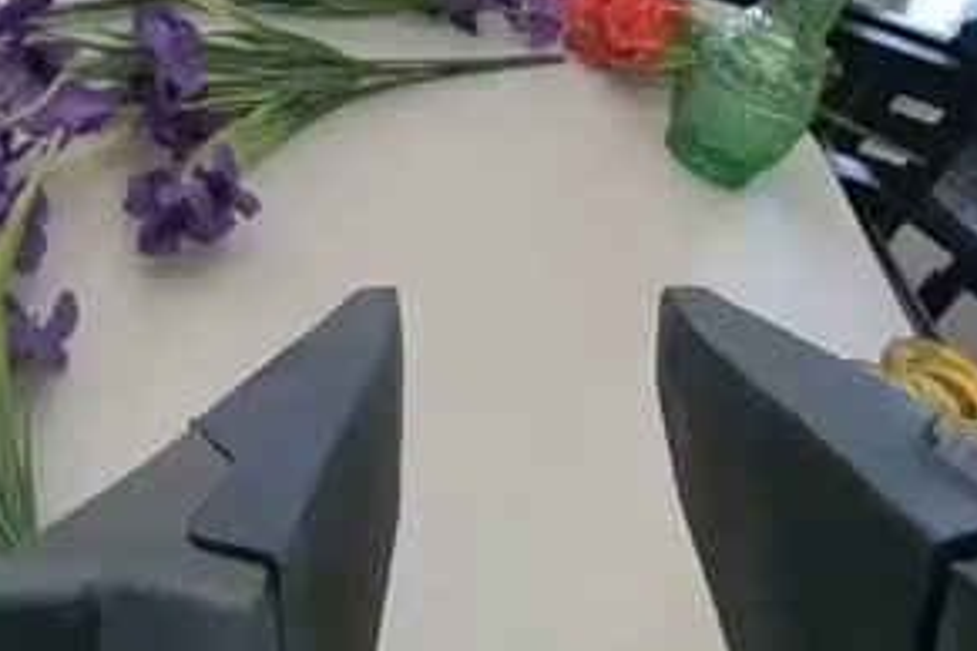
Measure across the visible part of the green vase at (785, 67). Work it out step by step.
True span ≈ 6.4 cm
Endpoints: (722, 23), (821, 93)
Span in the image = √((821 - 722)² + (93 - 23)²) = 121 px
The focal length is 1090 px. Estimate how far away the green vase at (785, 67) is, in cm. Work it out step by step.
Depth = focal length × true span / span in the image = 1090 × 6.4 / 121 = 57.7 cm
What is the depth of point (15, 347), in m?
0.325
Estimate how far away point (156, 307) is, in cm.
37.5
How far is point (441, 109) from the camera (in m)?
0.549
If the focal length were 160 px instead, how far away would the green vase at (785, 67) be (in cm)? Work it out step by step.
Depth = focal length × true span / span in the image = 160 × 6.4 / 121 = 8.5 cm
